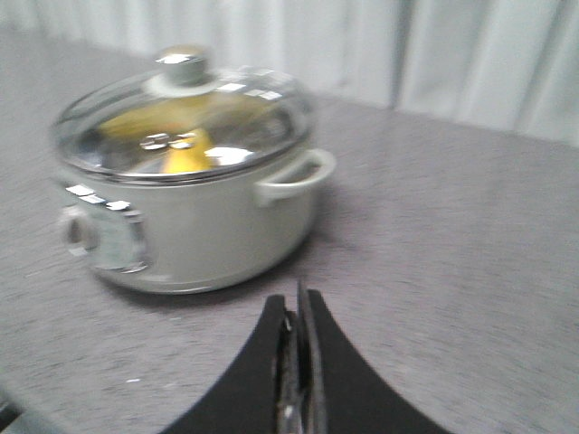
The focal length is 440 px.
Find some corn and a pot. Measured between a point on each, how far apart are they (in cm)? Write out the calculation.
Corn: pixel (186, 155), depth ≈ 35.1 cm
Pot: pixel (190, 208), depth ≈ 34.4 cm
Gap across the image ≈ 4.2 cm
Depth gap = 35.1 - 34.4 = 0.7 cm
Straight-line distance = sqrt(gap across the image^2 + depth gap^2) = sqrt(4.2^2 + 0.7^2) = 4.3 cm
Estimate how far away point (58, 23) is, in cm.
111.9
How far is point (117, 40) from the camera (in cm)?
104.3
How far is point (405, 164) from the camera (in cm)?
61.5
